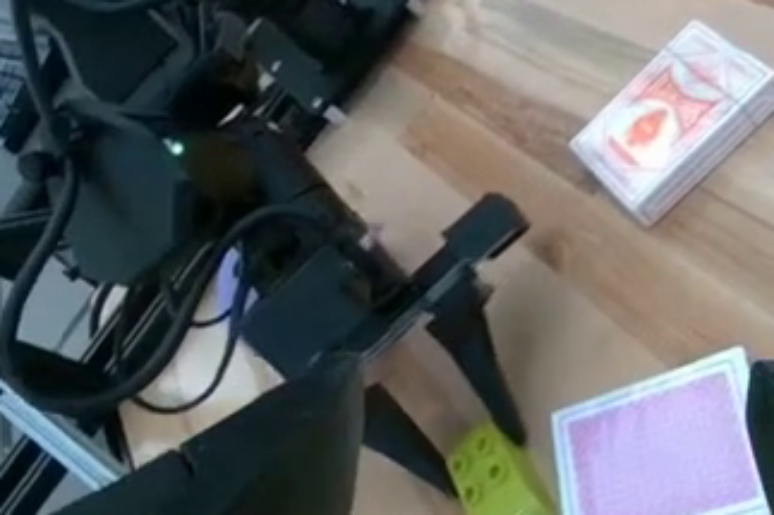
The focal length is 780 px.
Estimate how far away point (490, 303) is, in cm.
43.2
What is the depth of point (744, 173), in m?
0.364
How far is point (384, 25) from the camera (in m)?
0.609
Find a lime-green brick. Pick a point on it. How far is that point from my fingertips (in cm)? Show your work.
Where the fingertips would meet: pixel (559, 387), depth ≈ 10.9 cm
Lime-green brick: pixel (509, 504), depth ≈ 34.9 cm
Ahead = object depth - fingertip depth = 34.9 - 10.9 = 24.0 cm
Right of the fingertips ≈ 0.1 cm
Down from the fingertips ≈ 9.3 cm
Total distance = sqrt(ahead^2 + right^2 + down^2) = sqrt(24.0^2 + 0.1^2 + 9.3^2) = 25.7 cm
